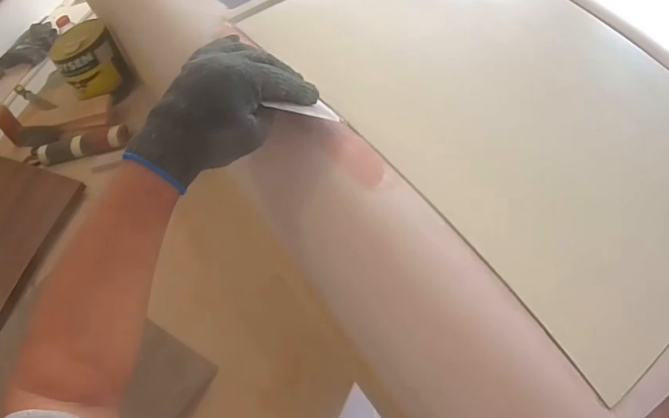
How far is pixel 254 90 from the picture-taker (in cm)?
37.5

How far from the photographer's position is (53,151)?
1020 mm

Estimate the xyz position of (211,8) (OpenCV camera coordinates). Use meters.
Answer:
(-0.161, -0.278, 0.602)

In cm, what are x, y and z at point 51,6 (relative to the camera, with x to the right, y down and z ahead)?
(-157.3, -123.5, 225.4)

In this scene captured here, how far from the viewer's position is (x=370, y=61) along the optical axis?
0.498 m

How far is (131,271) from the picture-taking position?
334mm

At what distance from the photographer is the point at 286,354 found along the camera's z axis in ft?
2.439

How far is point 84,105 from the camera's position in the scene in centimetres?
107.0

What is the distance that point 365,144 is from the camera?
0.434 metres

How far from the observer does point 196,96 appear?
0.361m

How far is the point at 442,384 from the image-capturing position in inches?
13.51
